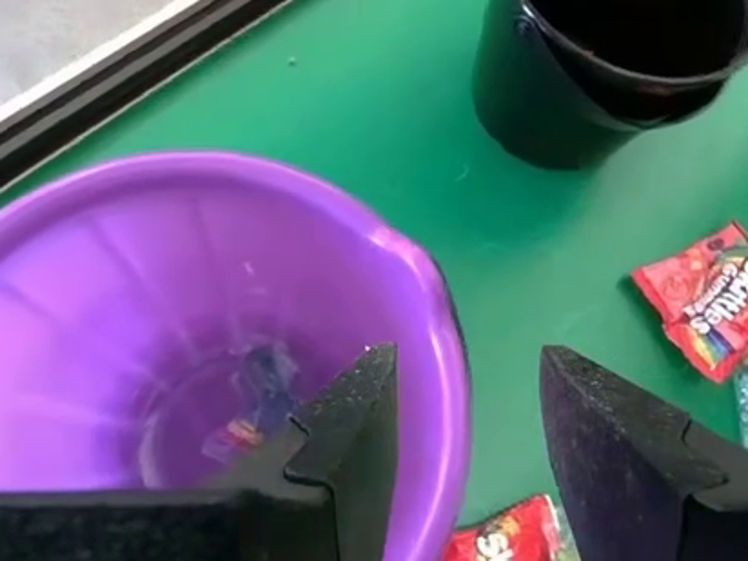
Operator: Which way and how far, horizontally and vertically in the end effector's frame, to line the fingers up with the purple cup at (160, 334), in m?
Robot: 0.130 m left, 0.067 m down
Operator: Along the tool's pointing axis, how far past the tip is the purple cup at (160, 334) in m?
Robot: 0.148 m
